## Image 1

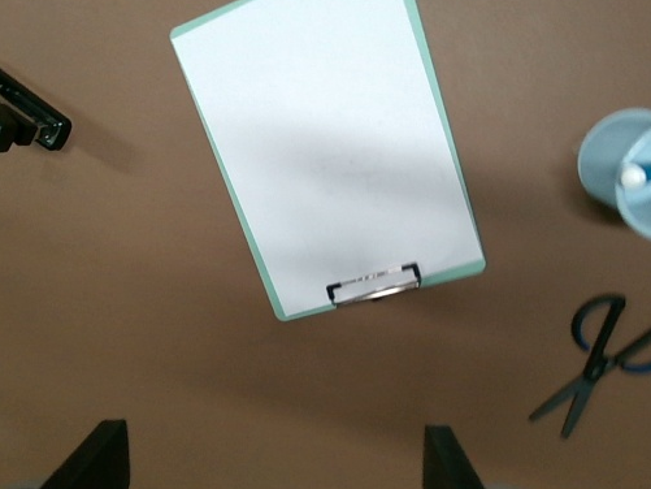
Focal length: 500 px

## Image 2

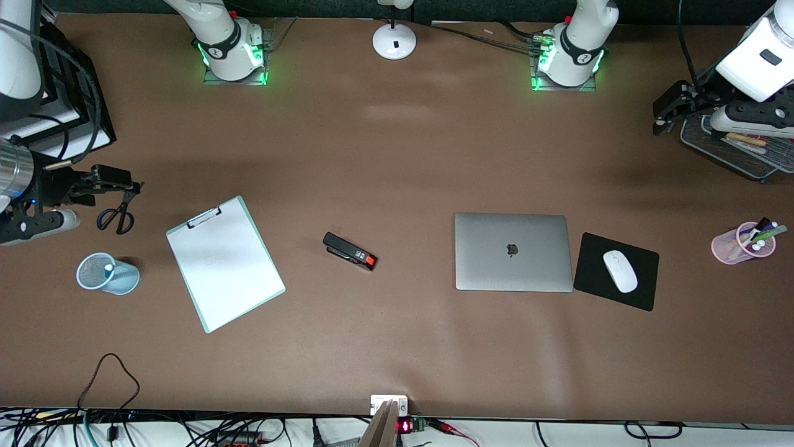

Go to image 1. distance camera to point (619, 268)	19 inches
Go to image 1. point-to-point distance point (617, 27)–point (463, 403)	15 inches
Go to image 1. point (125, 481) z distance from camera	6 inches
